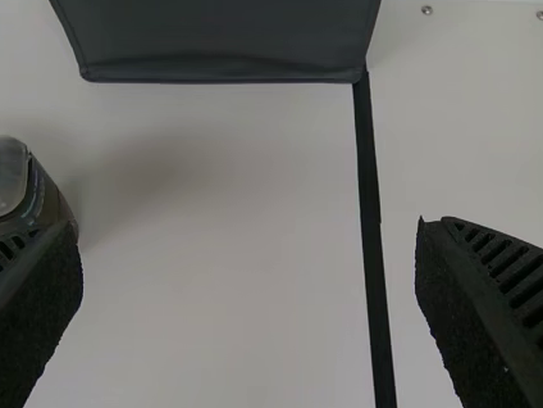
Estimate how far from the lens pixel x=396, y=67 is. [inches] Pixel x=396, y=67 sits about 21.7 in away.
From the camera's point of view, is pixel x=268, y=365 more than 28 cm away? Yes
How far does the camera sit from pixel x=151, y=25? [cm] Approximately 45.8 cm.
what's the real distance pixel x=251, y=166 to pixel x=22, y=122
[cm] They're about 23.5 cm apart.
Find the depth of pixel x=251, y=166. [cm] Around 49.2 cm.
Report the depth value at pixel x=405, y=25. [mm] I'd say 576 mm.
